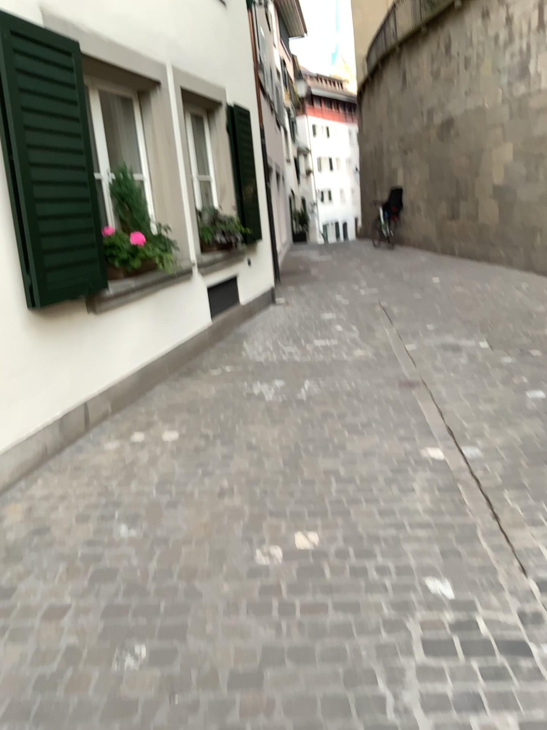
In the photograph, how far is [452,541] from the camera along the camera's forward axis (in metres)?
2.57

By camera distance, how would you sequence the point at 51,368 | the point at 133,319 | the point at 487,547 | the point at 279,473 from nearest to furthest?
the point at 487,547, the point at 279,473, the point at 51,368, the point at 133,319

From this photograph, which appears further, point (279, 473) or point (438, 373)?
point (438, 373)

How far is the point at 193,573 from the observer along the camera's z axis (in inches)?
95.4

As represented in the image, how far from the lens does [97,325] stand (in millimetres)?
4109

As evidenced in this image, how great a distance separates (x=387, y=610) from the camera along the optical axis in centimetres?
217

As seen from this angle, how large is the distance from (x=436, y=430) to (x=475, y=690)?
204 centimetres

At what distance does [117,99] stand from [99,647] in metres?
4.18

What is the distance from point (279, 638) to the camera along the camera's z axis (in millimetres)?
2057

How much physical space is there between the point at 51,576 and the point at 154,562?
41 cm

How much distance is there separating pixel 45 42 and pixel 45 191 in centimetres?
80

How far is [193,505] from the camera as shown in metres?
2.97

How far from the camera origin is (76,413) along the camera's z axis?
12.6 feet

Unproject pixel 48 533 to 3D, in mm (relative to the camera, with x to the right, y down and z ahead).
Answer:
(-1024, 771, 2775)

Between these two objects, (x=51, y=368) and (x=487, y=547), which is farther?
(x=51, y=368)

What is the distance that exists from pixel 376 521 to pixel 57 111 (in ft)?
9.26

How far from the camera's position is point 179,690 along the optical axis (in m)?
1.87

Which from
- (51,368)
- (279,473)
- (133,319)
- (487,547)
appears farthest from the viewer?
(133,319)

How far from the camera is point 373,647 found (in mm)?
2004

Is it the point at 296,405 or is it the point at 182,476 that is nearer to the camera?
the point at 182,476

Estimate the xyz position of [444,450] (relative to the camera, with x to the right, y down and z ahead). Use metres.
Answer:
(0.96, 0.49, 3.46)

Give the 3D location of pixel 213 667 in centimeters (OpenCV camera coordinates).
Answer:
(-19, 97, 195)

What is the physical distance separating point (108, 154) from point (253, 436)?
252 cm
